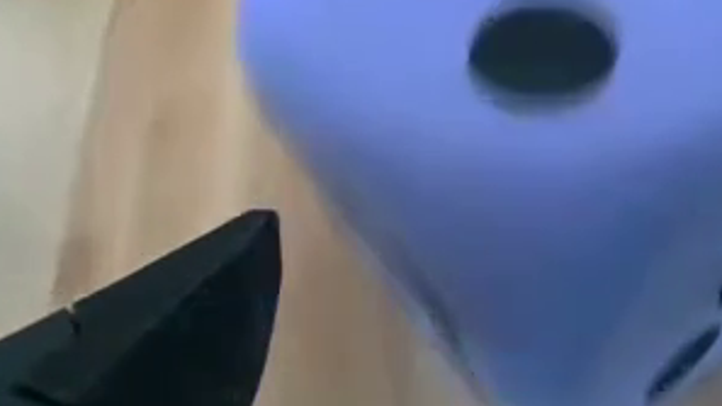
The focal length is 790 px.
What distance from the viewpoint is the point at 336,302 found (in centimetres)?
16.7

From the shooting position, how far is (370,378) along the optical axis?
156 mm

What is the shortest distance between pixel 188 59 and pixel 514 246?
0.508ft

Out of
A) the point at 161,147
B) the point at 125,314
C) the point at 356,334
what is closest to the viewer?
the point at 125,314

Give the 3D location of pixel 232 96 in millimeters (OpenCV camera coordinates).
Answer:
(-32, -28, 205)

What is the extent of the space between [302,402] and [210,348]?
74 millimetres

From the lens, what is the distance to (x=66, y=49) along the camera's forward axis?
23.2cm

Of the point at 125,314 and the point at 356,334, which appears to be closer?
the point at 125,314

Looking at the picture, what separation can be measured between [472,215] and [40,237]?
0.145 metres

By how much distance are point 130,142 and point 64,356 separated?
14.2 cm

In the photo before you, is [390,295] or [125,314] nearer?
[125,314]

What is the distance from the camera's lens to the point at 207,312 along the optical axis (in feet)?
0.284

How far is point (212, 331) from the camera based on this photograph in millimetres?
88

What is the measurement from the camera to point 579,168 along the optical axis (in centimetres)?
7.6

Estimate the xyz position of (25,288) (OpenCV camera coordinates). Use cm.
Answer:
(-7.5, 1.8, 19.1)

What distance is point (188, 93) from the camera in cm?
20.9

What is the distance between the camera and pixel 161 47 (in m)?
0.221

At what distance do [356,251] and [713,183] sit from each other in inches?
3.99

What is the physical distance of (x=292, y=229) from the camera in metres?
0.179

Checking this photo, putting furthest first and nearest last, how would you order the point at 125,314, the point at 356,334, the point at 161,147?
the point at 161,147 → the point at 356,334 → the point at 125,314

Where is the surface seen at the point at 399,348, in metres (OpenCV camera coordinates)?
(0.008, 0.028, 0.158)
